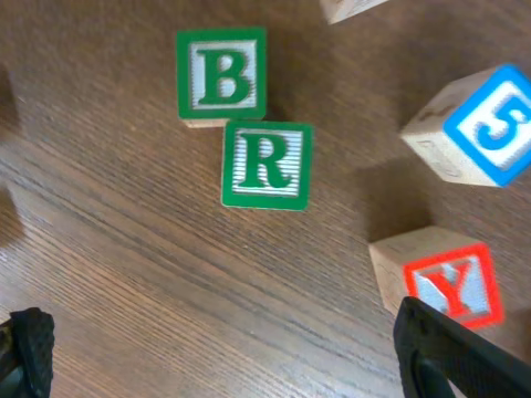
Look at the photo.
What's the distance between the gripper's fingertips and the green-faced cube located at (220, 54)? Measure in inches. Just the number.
3.4

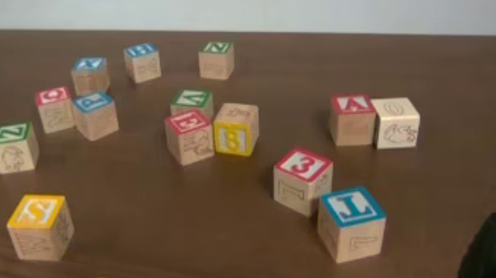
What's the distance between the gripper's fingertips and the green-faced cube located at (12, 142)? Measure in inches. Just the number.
13.4

